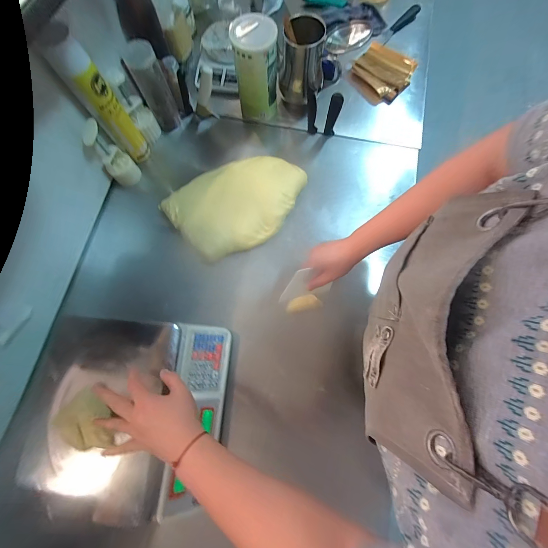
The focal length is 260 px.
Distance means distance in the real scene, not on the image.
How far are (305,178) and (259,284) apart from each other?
0.303 metres

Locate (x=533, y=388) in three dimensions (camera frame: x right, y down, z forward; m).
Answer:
(0.162, 0.072, 0.162)

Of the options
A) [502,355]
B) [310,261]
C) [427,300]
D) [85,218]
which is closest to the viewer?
[502,355]

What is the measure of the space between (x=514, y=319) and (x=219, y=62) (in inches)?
34.65

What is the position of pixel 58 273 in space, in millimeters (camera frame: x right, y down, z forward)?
(-469, -1, 564)

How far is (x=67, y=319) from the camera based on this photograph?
1.701 ft

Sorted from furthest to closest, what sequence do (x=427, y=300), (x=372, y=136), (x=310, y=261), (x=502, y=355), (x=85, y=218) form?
(x=372, y=136) > (x=85, y=218) > (x=310, y=261) > (x=427, y=300) > (x=502, y=355)

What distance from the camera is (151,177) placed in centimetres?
75.8

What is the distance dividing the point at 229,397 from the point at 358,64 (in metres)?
0.940

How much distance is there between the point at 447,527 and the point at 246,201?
1.952 ft

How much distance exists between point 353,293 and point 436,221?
0.397 m

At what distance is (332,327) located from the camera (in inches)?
24.63

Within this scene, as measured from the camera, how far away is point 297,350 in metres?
0.616

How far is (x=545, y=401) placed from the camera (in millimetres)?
155

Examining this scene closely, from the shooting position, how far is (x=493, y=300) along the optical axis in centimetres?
20.2

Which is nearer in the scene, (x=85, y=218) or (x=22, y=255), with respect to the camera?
(x=22, y=255)

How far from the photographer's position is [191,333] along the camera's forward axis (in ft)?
1.765

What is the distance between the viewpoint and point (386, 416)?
24.7cm

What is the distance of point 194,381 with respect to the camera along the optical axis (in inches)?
20.63

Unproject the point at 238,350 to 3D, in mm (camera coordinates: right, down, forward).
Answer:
(-82, 180, 609)

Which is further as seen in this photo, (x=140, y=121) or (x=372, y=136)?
(x=372, y=136)

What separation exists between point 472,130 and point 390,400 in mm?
2185
